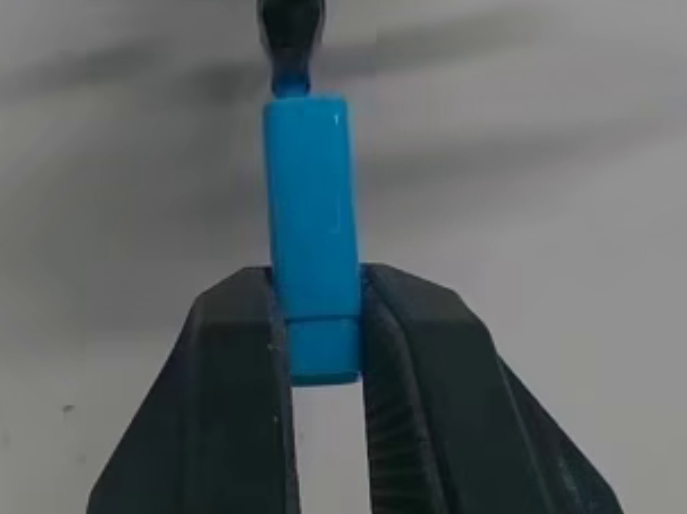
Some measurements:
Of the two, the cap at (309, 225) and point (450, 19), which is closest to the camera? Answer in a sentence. Looking at the cap at (309, 225) and point (450, 19), the camera sits closer to the cap at (309, 225).
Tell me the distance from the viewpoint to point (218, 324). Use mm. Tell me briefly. Looking through the camera, point (218, 324) is about 83 millimeters away.
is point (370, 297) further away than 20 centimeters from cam No
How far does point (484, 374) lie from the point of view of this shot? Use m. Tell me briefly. The depth of point (484, 374) is 0.077 meters.
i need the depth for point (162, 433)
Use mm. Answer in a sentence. From the viewpoint of this photo, point (162, 433) is 72 millimeters away.
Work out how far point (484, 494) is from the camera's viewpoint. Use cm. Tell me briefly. The distance from the camera to point (484, 494) is 6.7 centimeters.
